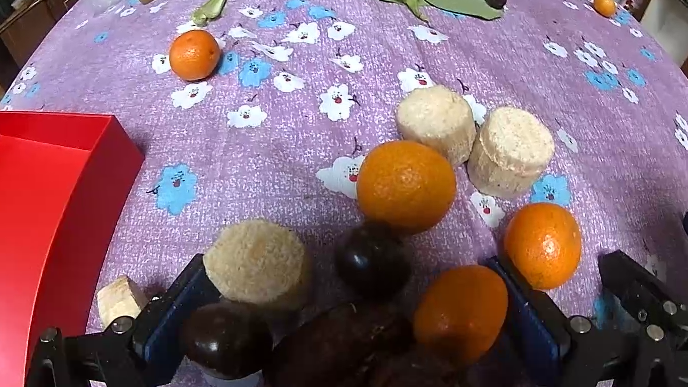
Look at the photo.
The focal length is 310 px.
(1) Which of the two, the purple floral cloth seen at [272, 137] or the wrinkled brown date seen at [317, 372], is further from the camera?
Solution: The purple floral cloth
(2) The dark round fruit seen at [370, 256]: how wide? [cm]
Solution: 2.2 cm
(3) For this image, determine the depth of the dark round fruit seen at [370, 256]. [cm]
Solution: 9.4 cm
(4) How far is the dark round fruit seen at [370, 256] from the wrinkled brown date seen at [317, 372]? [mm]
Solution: 39 mm
